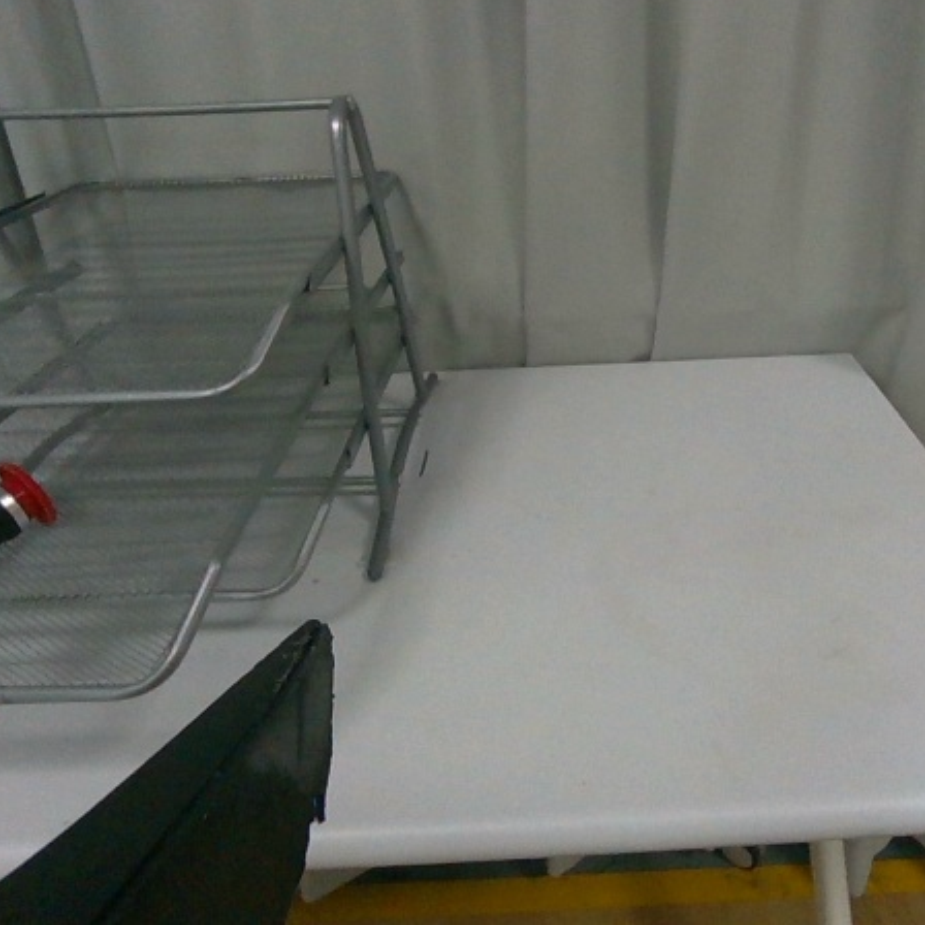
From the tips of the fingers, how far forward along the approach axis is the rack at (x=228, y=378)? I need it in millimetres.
269mm.
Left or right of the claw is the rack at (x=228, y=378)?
Left.
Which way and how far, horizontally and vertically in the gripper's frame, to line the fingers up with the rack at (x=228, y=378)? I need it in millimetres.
169mm to the left, 98mm down.
